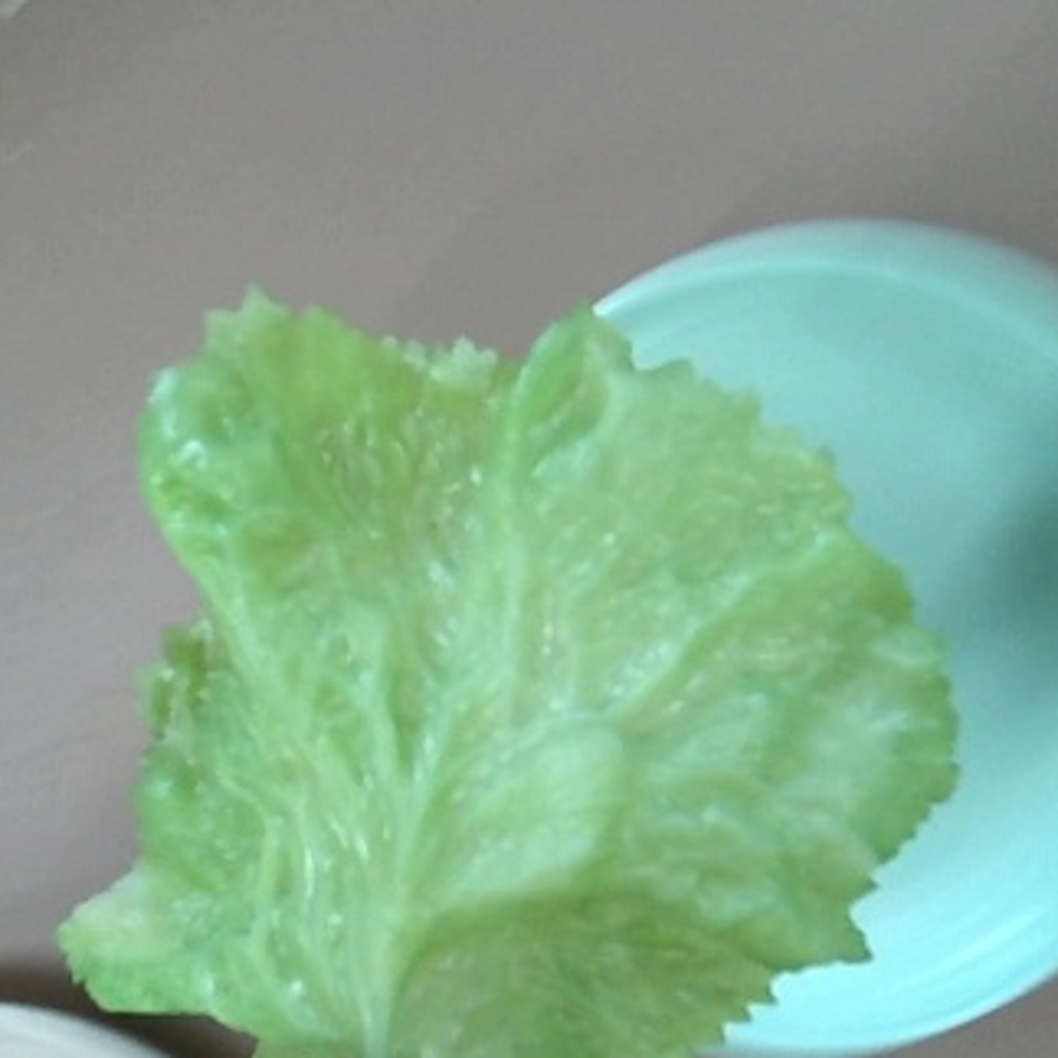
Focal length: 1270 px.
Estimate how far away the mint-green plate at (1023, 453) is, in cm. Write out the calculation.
True span ≈ 19.5 cm
Edges: (892, 224), (1014, 997)
Span in the image = √((1014 - 892)² + (997 - 224)²) = 783 px
Depth = focal length · true span / span in the image = 1270 · 19.5 / 783 = 31.6 cm
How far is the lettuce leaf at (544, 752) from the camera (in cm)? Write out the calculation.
True span ≈ 10.3 cm
Edges: (146, 689), (926, 814)
Span in the image = √((926 - 146)² + (814 - 689)²) = 790 px
Depth = focal length · true span / span in the image = 1270 · 10.3 / 790 = 16.6 cm
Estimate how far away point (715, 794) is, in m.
0.16
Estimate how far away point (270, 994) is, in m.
0.16
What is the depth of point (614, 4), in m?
0.31
